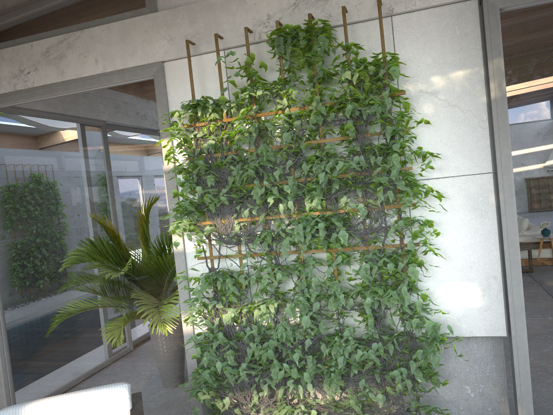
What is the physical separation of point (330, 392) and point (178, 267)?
4.26 ft

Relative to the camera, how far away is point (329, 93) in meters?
2.93

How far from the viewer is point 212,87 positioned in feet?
10.3

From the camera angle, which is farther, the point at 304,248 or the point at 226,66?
the point at 226,66

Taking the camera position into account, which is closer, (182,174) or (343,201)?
(343,201)

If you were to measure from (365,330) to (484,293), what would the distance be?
2.33ft

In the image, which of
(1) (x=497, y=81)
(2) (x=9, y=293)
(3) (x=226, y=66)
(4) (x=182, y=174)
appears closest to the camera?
(1) (x=497, y=81)

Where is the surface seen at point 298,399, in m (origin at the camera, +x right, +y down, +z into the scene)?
(0.14, 1.18, 2.95)

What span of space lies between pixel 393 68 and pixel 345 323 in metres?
1.55

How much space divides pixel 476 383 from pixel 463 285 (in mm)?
615

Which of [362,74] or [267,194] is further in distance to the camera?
[267,194]

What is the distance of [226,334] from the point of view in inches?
122

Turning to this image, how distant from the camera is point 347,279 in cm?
289

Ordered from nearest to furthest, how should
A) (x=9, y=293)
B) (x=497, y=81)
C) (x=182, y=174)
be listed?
(x=497, y=81)
(x=182, y=174)
(x=9, y=293)

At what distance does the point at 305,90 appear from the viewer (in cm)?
283

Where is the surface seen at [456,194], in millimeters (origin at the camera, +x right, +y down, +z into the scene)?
(1038, -73, 2759)

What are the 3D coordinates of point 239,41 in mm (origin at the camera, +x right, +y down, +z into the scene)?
(-235, -1050, 3038)

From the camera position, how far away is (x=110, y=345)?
356cm

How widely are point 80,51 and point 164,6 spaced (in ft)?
2.30

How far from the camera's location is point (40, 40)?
11.4ft

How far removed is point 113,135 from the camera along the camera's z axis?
135 inches

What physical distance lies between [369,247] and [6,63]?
2986mm

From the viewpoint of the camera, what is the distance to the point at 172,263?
3.36m
